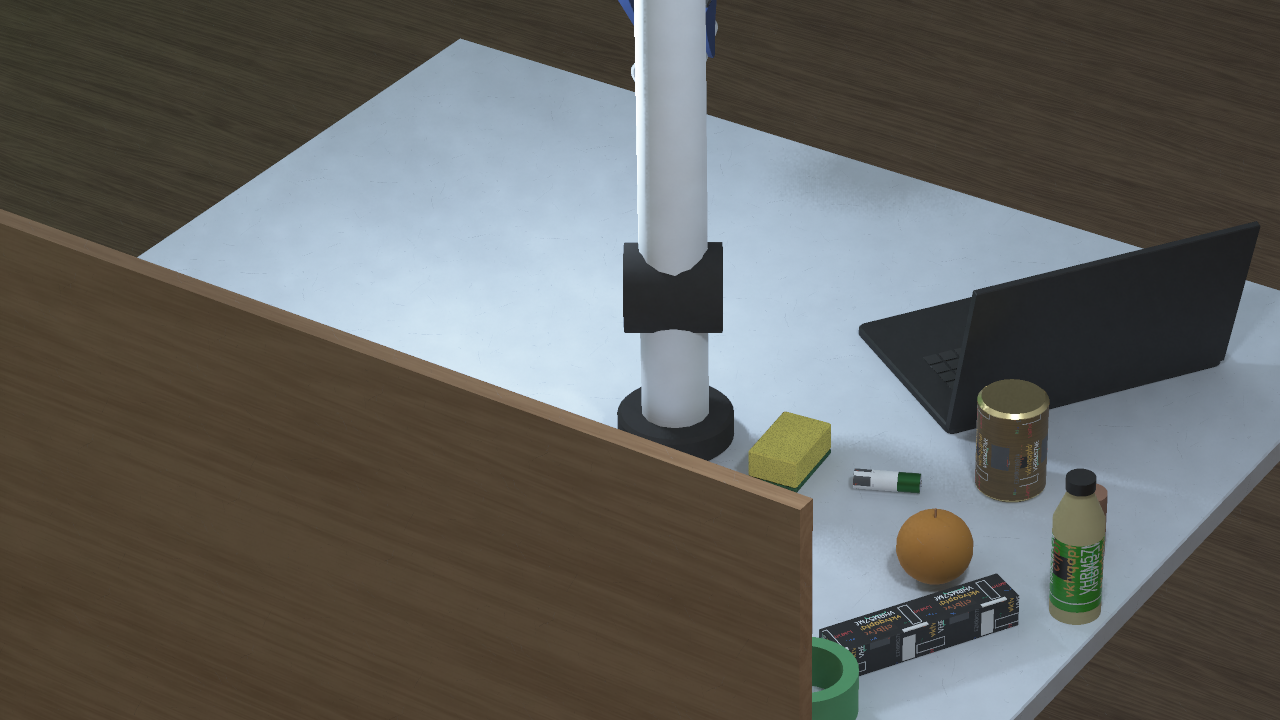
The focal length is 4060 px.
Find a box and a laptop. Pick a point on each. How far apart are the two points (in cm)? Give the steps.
Box: at (927, 623), depth ≈ 397.4 cm
Laptop: at (1074, 327), depth ≈ 427.2 cm
Difference in the image plane ≈ 34.1 cm
Depth difference = 427.2 - 397.4 = 29.8 cm
Straight-line distance = sqrt(difference in the image plane^2 + depth difference^2) = sqrt(34.1^2 + 29.8^2) = 45.3 cm
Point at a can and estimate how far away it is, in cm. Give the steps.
Pixel: (1011, 440)
Edge pixels: (1009, 502), (1014, 379)
Size in pixels = sqrt((1014 - 1009)^2 + (502 - 379)^2) = 123 px
Actual size ≈ 12.8 cm
Distance from the camera = focal length * actual size / size in pixels = 4060 * 12.8 / 123 = 422.5 cm
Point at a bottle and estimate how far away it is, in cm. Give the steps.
Pixel: (1077, 552)
Edge pixels: (1051, 545), (1103, 547)
Size in pixels = sqrt((1103 - 1051)^2 + (547 - 545)^2) = 52 px
Actual size ≈ 5.1 cm
Distance from the camera = focal length * actual size / size in pixels = 4060 * 5.1 / 52 = 398.2 cm
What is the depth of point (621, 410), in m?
4.311
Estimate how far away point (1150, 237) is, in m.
6.355
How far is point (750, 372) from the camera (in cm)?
443.4
